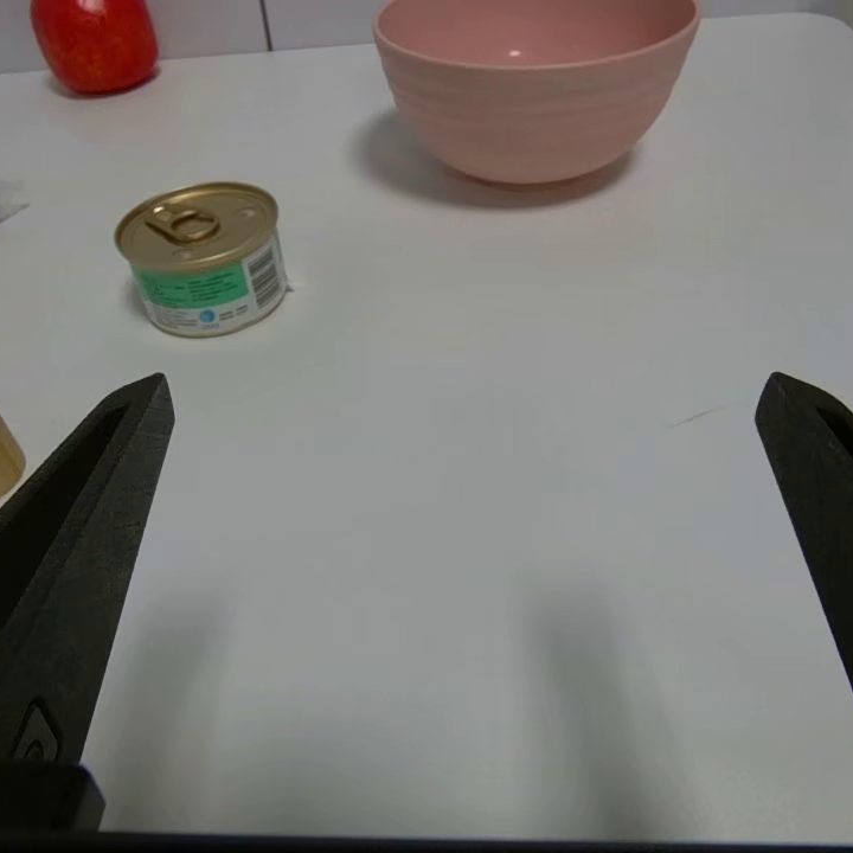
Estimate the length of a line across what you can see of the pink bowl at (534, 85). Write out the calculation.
Actual size ≈ 12.7 cm
Edge pixels: (392, 93), (671, 93)
Size in the image = 671 − 392 = 279 px
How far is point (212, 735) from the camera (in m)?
0.19
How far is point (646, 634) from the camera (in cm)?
20.5
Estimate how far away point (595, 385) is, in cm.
27.8
